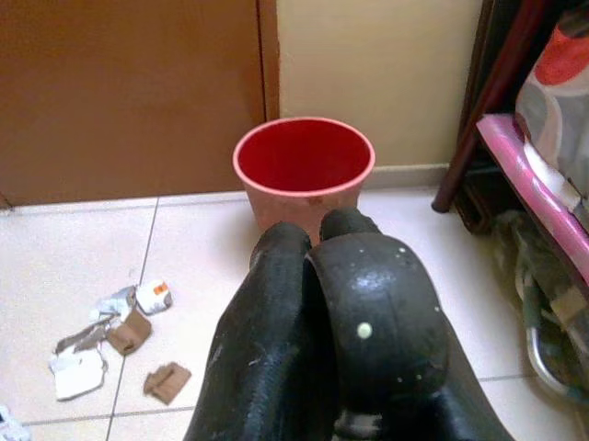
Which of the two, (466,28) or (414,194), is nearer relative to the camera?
(466,28)

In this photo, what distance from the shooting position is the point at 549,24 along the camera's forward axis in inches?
25.29

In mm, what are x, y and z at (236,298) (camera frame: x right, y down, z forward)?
(-11, 16, 70)

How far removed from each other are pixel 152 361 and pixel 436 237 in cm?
71.9

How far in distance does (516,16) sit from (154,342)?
932mm

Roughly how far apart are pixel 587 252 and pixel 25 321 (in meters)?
1.065

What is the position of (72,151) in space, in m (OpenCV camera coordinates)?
(-0.548, -0.156, 0.922)

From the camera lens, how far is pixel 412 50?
799 mm

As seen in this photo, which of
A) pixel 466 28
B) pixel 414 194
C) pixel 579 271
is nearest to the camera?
pixel 579 271

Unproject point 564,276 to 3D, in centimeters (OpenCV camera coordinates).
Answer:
(49.4, 11.4, 67.9)

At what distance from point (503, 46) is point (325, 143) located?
15.65 inches

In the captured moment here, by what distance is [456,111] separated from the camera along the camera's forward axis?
0.913 m

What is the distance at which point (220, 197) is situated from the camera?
1.055 m

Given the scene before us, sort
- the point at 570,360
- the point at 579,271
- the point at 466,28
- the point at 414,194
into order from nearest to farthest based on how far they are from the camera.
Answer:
the point at 579,271, the point at 570,360, the point at 466,28, the point at 414,194

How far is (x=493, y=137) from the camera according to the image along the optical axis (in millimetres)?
735

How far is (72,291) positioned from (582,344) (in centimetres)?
102.5

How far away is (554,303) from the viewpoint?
27.25 inches

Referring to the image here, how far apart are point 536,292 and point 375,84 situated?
0.555 meters

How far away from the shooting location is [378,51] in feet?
2.620

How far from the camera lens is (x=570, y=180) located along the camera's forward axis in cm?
59.8

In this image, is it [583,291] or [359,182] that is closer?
[583,291]

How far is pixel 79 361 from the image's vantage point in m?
0.739

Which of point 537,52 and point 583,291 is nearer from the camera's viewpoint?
point 583,291
